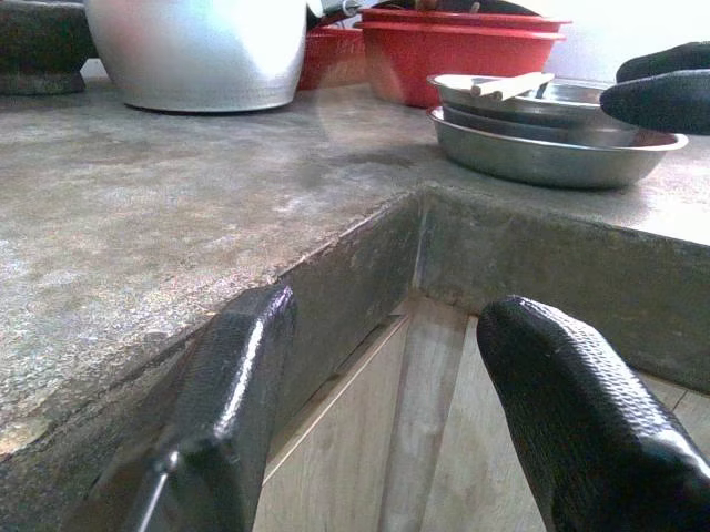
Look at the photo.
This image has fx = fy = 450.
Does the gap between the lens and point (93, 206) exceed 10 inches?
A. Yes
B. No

B

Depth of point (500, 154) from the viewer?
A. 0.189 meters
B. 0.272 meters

B

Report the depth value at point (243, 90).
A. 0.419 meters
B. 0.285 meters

A

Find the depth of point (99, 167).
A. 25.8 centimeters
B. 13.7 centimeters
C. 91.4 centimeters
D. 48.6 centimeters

A

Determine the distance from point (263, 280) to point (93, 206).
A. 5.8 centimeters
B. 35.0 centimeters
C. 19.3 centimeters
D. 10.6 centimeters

D

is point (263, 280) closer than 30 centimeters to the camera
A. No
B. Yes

B

